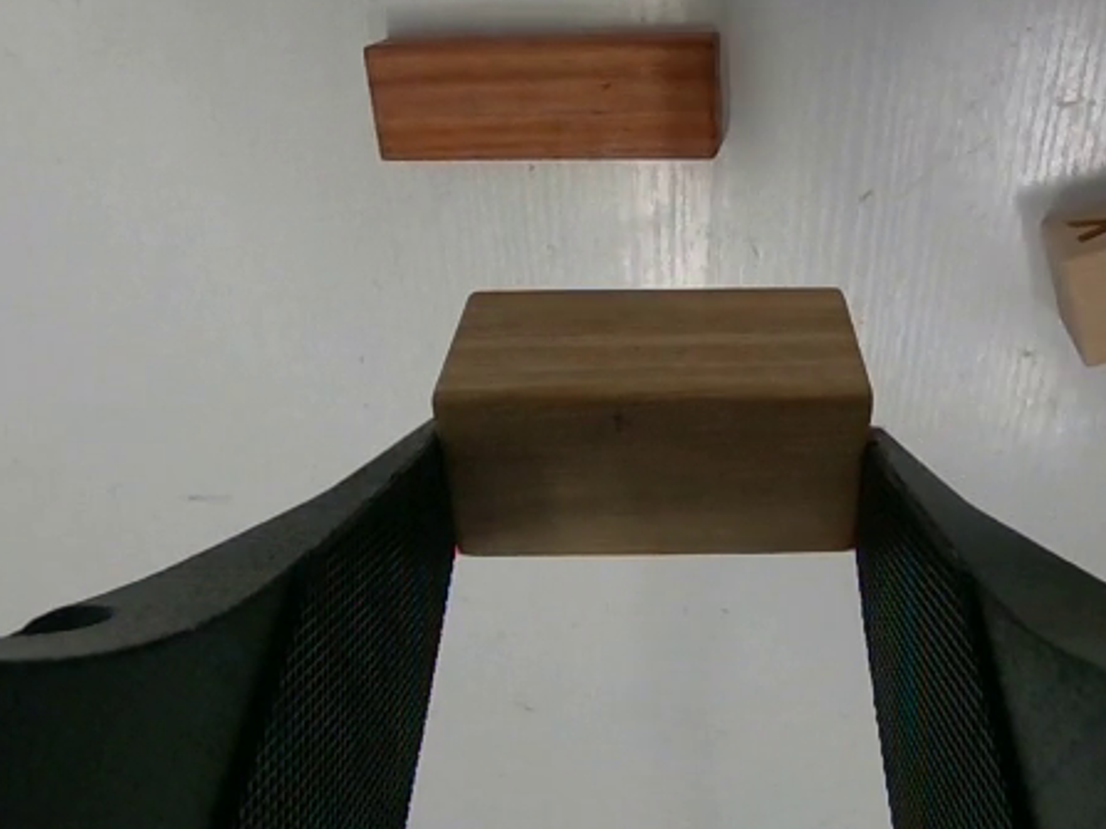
If the reddish bar were picked up and set down right beside the brown wood block at <649, 419>, would it have moved mostly away from the camera or toward the camera?
Answer:
toward the camera
Stretching a string straight from the camera to each, which of the reddish bar or the brown wood block at <649, 419> needs less string?
Answer:
the brown wood block
If the photo were rotated 90 degrees clockwise, which would be further left: the brown wood block at <649, 419> or the reddish bar?
Answer:
the brown wood block
